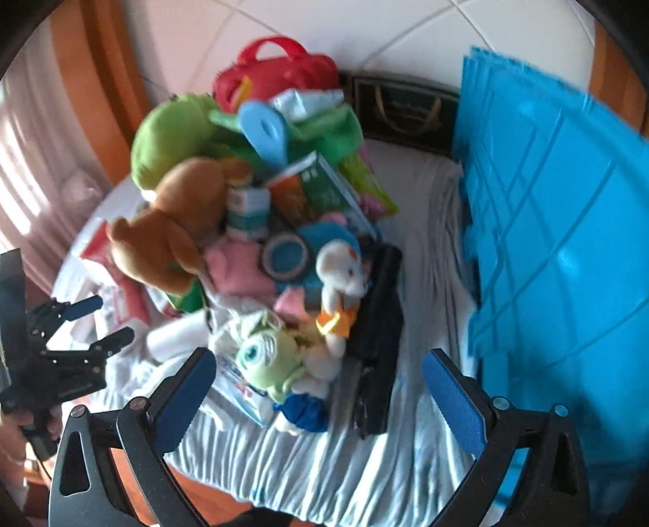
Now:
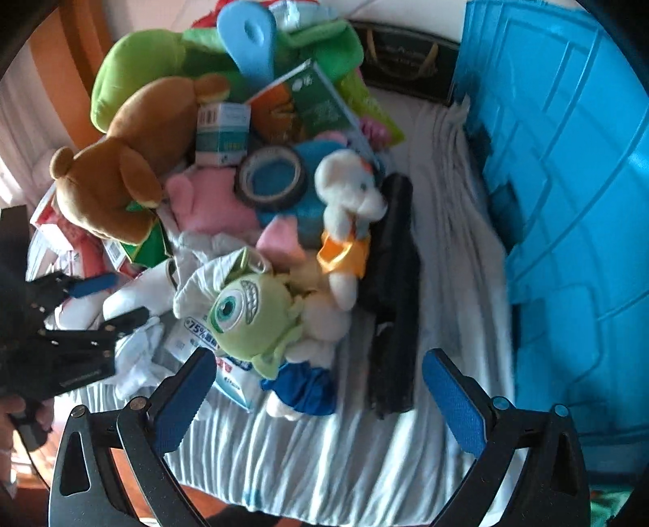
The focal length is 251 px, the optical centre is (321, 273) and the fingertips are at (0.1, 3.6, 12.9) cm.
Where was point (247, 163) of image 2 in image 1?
[267, 244]
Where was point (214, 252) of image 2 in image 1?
[243, 310]
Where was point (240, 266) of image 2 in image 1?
[262, 323]
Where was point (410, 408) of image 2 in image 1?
[384, 432]
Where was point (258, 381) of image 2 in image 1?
[272, 404]
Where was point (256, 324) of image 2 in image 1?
[272, 365]
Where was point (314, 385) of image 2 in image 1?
[311, 409]
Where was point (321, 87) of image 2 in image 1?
[326, 178]
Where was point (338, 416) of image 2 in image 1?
[328, 433]
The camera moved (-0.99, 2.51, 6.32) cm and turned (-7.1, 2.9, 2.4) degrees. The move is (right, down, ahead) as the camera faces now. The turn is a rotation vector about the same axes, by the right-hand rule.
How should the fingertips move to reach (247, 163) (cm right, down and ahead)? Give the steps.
Same point in image 1: (267, 244)
Lens distortion: too large to triangulate
Depth: about 16.2 cm
Right of the camera: about -5.3 cm
Down from the camera: about -7.9 cm
From the fingertips = (right, down, depth) - fingertips = (-5.3, -7.9, 16.2) - (0.1, 3.6, 12.9) = (-5.4, -11.5, 3.3) cm
Between the fingers? no
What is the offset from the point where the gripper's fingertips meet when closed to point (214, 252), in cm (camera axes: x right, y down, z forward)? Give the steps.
Same point in image 1: (243, 310)
Lens distortion: too large to triangulate
Depth: about 15.9 cm
Right of the camera: about -7.2 cm
Down from the camera: about -1.4 cm
From the fingertips = (right, down, depth) - fingertips = (-7.2, -1.4, 15.9) - (0.1, 3.6, 12.9) = (-7.3, -5.0, 3.0) cm
Between the fingers? no
